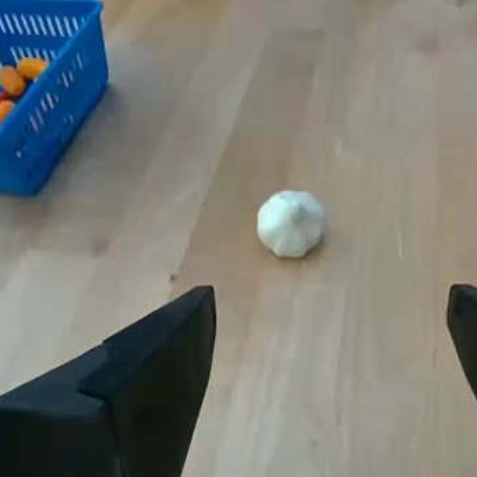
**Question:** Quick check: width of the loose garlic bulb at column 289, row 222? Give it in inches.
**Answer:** Approximately 1.5 inches.

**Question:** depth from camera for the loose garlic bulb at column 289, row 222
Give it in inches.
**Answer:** The depth is 9.5 inches.

